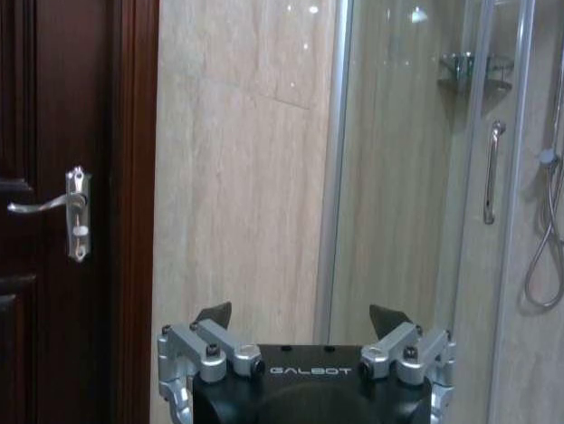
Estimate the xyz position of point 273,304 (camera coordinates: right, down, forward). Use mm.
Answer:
(-22, 198, 843)

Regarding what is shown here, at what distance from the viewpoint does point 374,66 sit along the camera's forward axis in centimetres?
83.5

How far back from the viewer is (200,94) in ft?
2.231

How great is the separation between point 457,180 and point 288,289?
19.17 inches

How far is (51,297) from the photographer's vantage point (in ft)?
2.040

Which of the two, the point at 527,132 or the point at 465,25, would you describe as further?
the point at 527,132

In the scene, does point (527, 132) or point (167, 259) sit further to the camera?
point (527, 132)

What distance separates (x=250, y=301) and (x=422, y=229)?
1.507ft

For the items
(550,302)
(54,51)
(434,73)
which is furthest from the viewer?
(550,302)

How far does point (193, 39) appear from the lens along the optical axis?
0.662 meters

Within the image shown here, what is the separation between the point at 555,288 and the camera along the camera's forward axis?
1.091 meters

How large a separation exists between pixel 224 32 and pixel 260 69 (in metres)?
0.111

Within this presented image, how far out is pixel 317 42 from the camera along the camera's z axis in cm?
85.9

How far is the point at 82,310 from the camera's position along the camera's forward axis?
2.148ft

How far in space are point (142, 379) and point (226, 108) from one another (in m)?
0.494

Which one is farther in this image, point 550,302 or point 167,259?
point 550,302

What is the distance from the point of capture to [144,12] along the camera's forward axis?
1.921ft

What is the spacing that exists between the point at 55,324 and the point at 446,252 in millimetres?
865

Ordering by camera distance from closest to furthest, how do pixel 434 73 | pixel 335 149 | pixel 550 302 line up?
1. pixel 434 73
2. pixel 335 149
3. pixel 550 302

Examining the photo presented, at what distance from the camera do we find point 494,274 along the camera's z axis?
605 mm

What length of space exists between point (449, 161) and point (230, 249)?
545mm

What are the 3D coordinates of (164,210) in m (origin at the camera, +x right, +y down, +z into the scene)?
(-0.259, -0.003, 0.653)

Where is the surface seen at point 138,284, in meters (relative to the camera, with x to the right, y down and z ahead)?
(-0.296, 0.113, 0.614)
